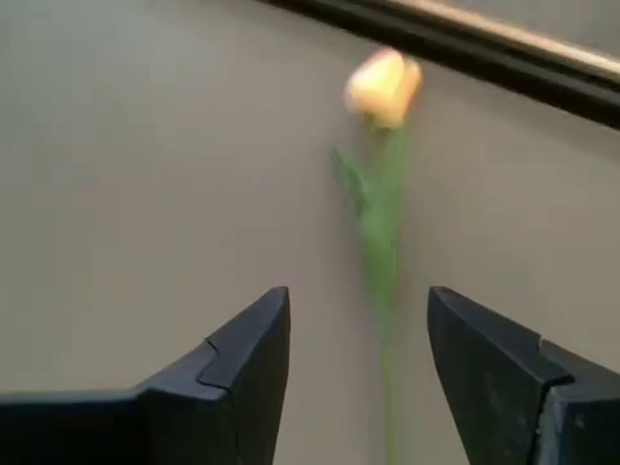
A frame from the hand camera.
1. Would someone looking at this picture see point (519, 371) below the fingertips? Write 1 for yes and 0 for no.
1.
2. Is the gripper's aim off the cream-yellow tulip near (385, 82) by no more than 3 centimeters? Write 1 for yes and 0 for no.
0
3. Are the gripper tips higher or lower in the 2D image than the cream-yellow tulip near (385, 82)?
Lower.
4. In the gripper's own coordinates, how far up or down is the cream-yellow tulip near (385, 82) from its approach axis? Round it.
Up by 5 centimeters.
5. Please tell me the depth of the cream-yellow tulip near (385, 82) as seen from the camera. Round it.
Roughly 23 centimeters.
